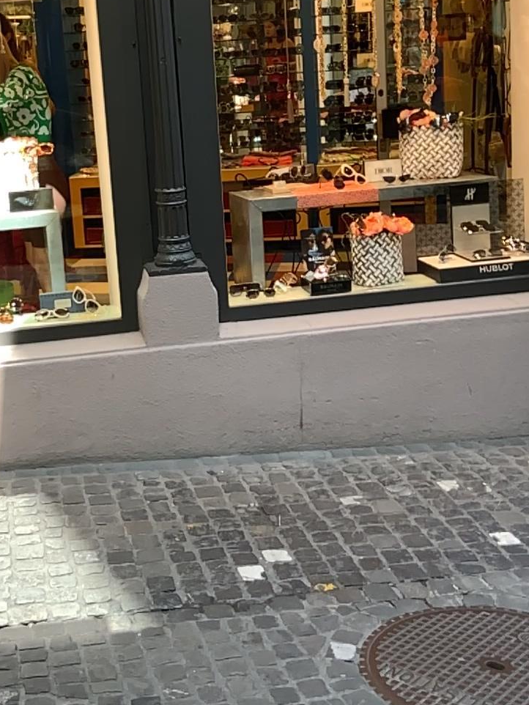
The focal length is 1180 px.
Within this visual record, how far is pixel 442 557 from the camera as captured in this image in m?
4.00

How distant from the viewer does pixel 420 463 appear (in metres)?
4.80

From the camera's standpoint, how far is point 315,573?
3.87 meters

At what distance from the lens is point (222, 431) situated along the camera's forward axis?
489cm

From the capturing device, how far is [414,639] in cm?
342

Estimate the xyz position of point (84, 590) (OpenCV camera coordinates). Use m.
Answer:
(-0.57, 0.75, 3.74)

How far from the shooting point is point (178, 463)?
15.7ft

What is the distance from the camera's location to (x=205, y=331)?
4759 mm

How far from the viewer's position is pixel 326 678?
3223mm

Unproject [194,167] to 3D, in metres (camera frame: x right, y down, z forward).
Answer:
(-0.28, -0.73, 4.59)

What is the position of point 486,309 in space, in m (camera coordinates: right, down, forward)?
(0.93, -0.18, 4.98)

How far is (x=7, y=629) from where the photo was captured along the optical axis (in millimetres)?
3484
